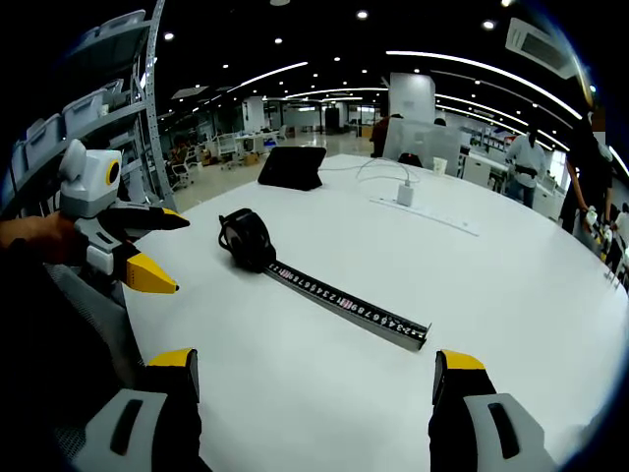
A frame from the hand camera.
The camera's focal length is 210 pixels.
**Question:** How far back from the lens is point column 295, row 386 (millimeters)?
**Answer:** 168

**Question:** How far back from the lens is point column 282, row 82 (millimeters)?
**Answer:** 4407

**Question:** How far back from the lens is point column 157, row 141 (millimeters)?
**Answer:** 649

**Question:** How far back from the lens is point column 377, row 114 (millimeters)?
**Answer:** 4716

